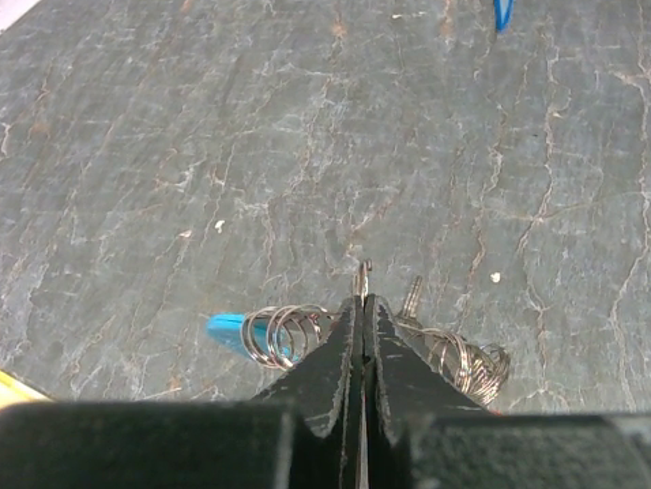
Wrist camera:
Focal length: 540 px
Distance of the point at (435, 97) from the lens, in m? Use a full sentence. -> The camera sees the point at (435, 97) at a depth of 0.437 metres.
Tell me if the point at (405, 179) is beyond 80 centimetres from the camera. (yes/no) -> No.
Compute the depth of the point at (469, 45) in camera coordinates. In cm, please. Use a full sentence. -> The point at (469, 45) is at a depth of 46.4 centimetres.
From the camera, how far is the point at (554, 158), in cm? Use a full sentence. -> The point at (554, 158) sits 38.8 centimetres from the camera.
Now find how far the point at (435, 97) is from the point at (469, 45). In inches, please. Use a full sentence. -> As the crow flies, the point at (469, 45) to the point at (435, 97) is 2.8 inches.
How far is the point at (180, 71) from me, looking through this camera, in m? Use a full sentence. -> The point at (180, 71) is at a depth of 0.500 metres.
